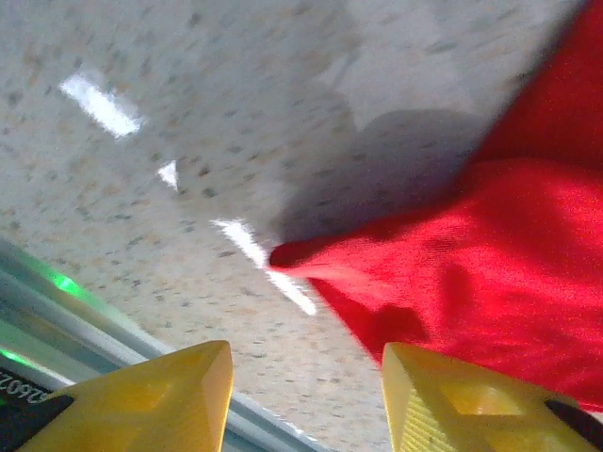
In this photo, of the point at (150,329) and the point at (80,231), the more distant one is the point at (150,329).
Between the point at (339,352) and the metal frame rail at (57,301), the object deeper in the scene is the point at (339,352).
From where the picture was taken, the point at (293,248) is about 0.119 metres away.
